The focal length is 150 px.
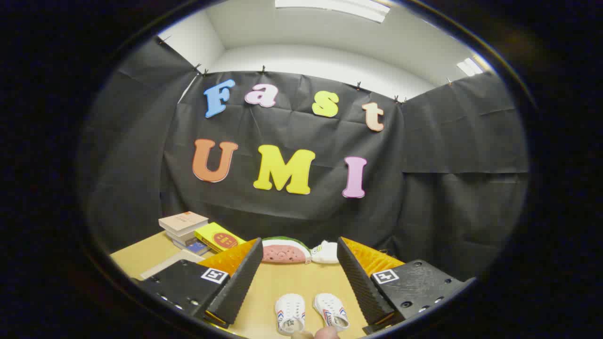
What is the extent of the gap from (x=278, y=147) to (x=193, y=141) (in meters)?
0.661

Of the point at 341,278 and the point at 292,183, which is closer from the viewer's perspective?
the point at 341,278

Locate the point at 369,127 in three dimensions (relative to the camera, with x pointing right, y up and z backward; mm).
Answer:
(485, 391, -1040)

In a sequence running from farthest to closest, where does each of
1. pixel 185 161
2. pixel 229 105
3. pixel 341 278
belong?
pixel 229 105 > pixel 185 161 > pixel 341 278

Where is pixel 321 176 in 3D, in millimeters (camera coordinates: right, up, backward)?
(96, -28, -961)

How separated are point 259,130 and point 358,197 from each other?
33.09 inches

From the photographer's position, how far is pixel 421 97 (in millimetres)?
812

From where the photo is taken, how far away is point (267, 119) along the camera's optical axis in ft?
3.140

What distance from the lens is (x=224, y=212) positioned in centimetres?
84.3

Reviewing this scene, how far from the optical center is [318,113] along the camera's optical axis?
39.51 inches

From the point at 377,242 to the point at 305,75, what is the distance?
64.07 inches

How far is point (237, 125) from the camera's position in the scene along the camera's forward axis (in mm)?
933

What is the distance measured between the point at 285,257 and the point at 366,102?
135.1 cm

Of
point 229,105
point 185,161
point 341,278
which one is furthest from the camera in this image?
point 229,105

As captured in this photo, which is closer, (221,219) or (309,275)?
(309,275)

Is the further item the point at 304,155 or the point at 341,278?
the point at 304,155

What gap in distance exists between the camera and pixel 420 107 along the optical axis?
2.756ft

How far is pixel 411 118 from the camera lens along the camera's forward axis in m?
0.957

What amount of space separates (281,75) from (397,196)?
4.733ft

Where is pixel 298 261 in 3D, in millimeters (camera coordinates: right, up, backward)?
(-33, -473, -587)

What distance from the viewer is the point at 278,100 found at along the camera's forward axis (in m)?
0.982

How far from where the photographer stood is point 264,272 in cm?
48.3

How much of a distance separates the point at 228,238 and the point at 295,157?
0.665 m
